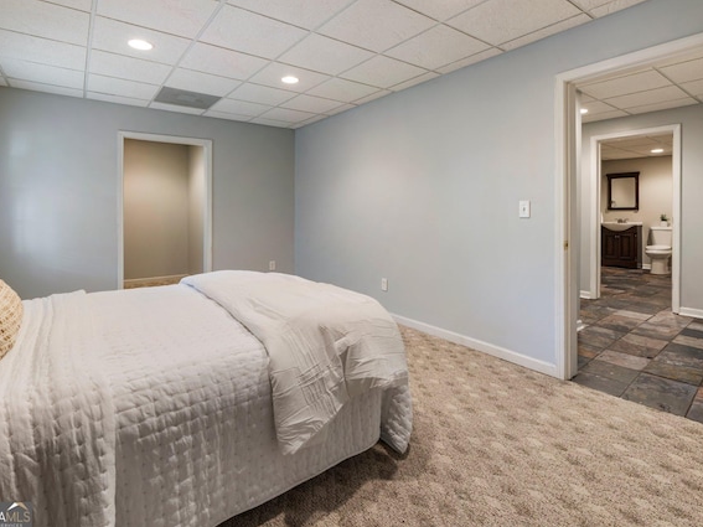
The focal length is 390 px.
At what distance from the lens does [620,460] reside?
1.78 meters

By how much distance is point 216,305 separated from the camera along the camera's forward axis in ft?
6.72

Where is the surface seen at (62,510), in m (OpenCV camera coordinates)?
(-0.73, 0.62, 0.98)

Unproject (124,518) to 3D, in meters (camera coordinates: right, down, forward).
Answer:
(-0.66, 0.74, 1.12)

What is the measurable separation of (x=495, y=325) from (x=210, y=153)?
3.84 metres

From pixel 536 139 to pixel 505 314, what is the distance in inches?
51.7

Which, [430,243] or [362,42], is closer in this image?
[362,42]

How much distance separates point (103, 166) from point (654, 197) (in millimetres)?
9660

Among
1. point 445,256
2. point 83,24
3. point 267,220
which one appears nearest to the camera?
point 83,24

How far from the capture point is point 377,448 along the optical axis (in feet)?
6.17

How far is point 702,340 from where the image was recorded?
3.51m

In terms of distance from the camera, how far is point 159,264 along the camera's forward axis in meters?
6.67

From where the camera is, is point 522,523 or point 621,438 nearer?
point 522,523

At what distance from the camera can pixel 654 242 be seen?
7.89 m

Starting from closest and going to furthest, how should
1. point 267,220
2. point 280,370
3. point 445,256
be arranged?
1. point 280,370
2. point 445,256
3. point 267,220

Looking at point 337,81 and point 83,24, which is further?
point 337,81

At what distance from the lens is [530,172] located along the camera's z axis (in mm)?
2840

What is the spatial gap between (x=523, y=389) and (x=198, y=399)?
6.81 ft

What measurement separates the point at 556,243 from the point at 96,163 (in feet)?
14.6

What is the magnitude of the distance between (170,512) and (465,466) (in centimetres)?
119

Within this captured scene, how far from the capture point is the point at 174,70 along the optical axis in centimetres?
323

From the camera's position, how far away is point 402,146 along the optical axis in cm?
386

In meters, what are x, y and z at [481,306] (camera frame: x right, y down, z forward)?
(1.07, 0.36, 3.22)
